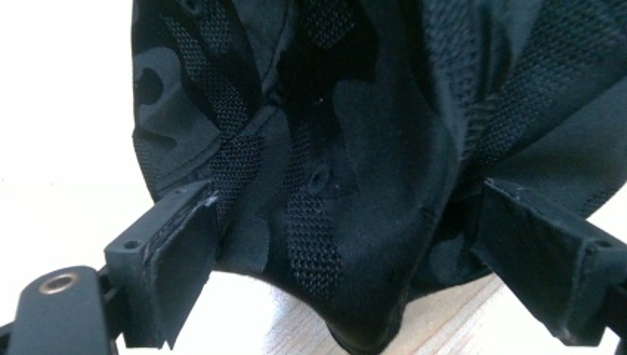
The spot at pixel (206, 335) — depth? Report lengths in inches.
Roughly 5.4 inches from the viewpoint.
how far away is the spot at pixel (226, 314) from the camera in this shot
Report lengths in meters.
0.141 meters.
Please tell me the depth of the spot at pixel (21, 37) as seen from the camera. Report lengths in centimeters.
Maybe 21.7 centimeters.
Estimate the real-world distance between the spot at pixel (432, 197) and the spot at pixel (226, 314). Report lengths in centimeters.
Roughly 10.7 centimeters.
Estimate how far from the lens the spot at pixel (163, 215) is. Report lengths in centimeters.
It's about 7.6 centimeters away.
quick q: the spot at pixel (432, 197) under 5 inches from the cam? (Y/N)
Y
